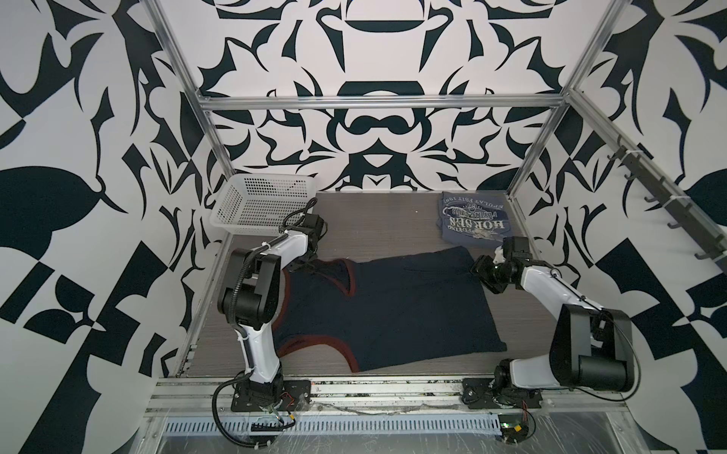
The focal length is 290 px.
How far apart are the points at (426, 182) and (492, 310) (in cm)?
58.3
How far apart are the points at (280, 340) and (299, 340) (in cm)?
5.5
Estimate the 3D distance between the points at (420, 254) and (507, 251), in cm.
34.1
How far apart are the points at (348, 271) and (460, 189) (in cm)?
66.2
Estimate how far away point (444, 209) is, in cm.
112.8
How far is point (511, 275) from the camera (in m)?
0.683
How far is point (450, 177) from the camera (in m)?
1.248
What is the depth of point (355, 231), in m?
1.099
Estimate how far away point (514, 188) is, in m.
1.235
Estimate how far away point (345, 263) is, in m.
0.954
